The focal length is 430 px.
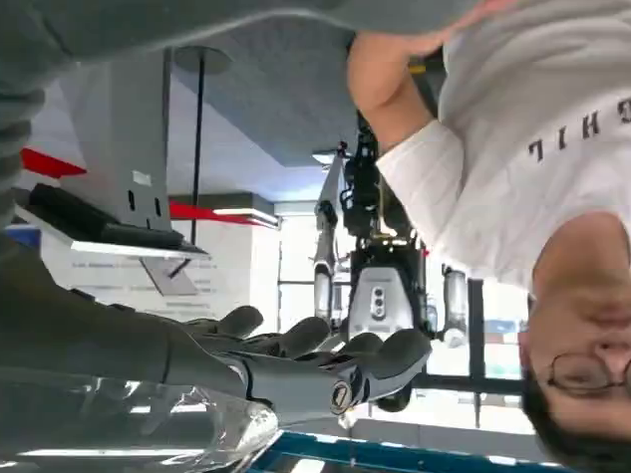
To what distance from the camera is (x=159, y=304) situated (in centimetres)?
515.6

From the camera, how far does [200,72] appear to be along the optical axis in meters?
2.15

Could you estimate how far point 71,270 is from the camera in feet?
17.31

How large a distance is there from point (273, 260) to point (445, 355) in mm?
2463

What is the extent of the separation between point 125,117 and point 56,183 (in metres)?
0.23

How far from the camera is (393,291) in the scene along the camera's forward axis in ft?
5.81

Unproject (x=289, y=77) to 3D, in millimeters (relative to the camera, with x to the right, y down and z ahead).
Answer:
(-140, -846, 2286)

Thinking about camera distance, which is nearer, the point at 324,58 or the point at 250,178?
the point at 324,58

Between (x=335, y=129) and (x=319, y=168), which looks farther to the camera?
(x=319, y=168)

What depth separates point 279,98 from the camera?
2548 millimetres

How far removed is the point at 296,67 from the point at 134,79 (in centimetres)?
130.1

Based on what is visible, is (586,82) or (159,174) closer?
(586,82)

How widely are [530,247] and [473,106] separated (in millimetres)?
249

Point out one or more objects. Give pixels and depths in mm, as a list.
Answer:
- white shirt [573,147]: 636 mm

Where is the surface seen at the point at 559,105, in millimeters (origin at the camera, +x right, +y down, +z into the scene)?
(357, -193, 643)

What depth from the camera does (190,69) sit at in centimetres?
224.8

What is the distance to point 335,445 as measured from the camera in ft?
11.48

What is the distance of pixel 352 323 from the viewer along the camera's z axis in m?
1.81
